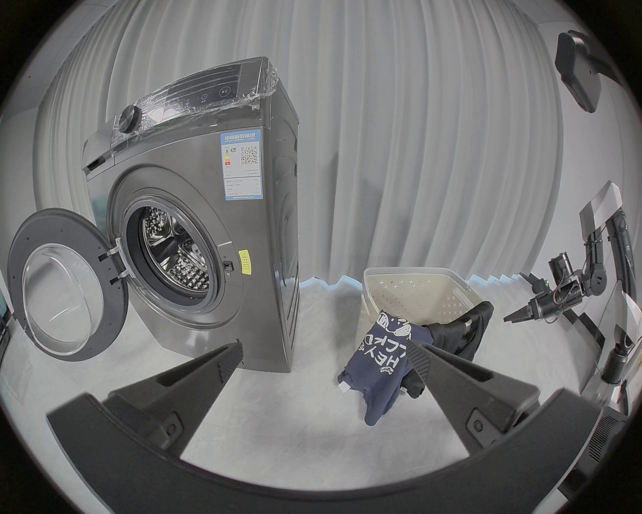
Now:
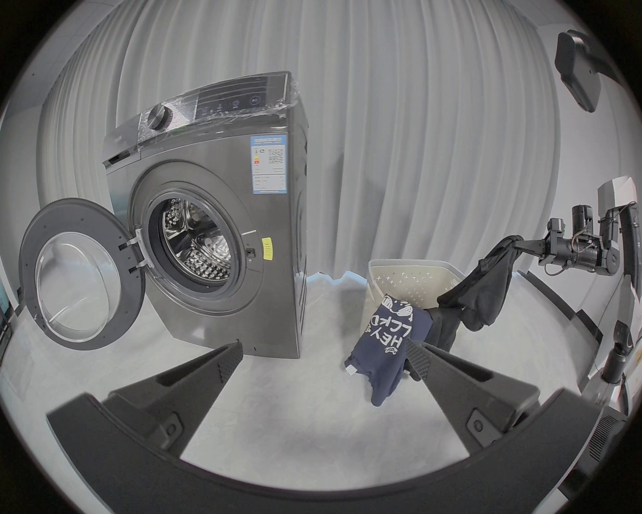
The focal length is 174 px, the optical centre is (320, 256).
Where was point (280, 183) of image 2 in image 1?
[255, 187]
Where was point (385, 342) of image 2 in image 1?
[380, 362]
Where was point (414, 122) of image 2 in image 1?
[414, 119]
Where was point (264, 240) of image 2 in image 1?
[241, 253]
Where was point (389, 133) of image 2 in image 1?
[387, 130]
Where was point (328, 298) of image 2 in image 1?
[323, 306]
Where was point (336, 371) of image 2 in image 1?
[328, 386]
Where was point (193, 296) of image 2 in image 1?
[175, 308]
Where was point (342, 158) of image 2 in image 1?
[336, 157]
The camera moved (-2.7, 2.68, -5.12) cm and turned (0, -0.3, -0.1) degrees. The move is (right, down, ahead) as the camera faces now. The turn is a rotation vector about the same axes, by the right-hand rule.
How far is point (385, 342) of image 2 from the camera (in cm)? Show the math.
Same point in image 1: (380, 362)
Lens distortion: too large to triangulate
Depth ≈ 42.4 cm
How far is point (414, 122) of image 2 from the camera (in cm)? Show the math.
Same point in image 1: (414, 119)
Lens distortion: too large to triangulate
Depth ≈ 66.2 cm
